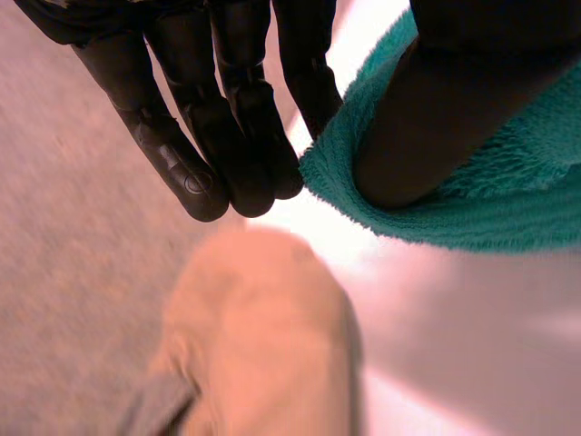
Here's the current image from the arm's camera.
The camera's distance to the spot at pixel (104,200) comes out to 56.8 centimetres.
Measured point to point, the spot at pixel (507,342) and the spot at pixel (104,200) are 57.5 centimetres apart.
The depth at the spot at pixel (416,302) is 21.4 centimetres.
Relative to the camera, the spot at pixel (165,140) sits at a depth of 11.8 centimetres.
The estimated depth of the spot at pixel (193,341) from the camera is 34.0 centimetres.
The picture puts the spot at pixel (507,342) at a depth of 16.9 centimetres.
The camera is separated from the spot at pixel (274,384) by 23.3 centimetres.
